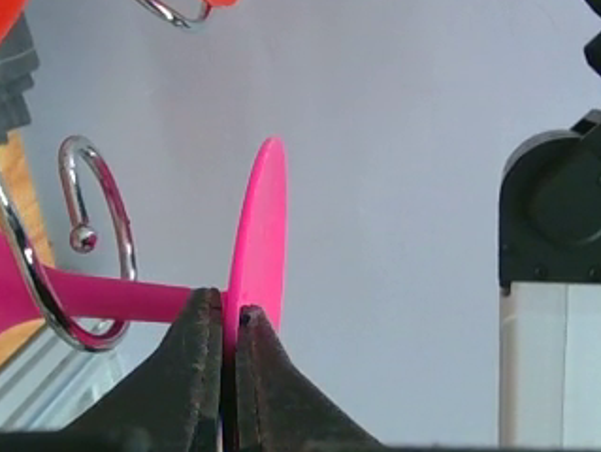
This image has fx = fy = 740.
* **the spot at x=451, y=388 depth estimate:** 71.9 centimetres.
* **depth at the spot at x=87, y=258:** 76.4 centimetres.
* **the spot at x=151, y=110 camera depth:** 68.1 centimetres.
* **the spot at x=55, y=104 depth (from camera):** 70.3 centimetres.
